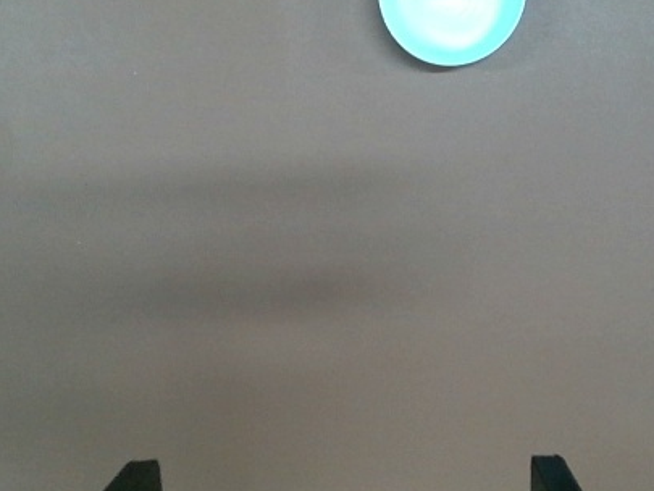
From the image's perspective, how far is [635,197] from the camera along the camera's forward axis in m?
0.551

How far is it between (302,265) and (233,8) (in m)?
0.244

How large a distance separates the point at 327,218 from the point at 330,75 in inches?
5.23

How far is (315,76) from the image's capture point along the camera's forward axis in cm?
56.8

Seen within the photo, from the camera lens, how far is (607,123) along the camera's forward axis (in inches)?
21.22

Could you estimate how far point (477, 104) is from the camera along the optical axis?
55.3 cm

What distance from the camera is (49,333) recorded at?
67.2cm

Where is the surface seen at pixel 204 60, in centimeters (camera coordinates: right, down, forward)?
(-11.1, -16.8, 58.0)

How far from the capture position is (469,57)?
52.6 cm

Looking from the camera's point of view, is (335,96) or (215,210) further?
(215,210)

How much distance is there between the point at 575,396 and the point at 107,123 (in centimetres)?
52.7

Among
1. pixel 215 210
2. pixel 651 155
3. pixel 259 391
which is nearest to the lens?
pixel 651 155

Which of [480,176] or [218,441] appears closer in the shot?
[480,176]

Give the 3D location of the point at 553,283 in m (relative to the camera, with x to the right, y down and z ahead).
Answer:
(0.217, 0.037, 0.582)

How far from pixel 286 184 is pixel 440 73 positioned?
175 mm

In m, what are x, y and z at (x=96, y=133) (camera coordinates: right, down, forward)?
(-0.217, -0.106, 0.612)

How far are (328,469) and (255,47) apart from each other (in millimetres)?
431

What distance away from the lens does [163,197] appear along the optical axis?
618mm

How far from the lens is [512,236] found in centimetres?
57.7

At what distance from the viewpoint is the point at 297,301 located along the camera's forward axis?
62.4cm

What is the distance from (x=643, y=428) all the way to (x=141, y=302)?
0.524 metres

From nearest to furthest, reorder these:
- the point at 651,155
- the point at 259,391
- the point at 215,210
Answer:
the point at 651,155
the point at 215,210
the point at 259,391

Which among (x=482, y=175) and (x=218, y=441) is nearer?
(x=482, y=175)
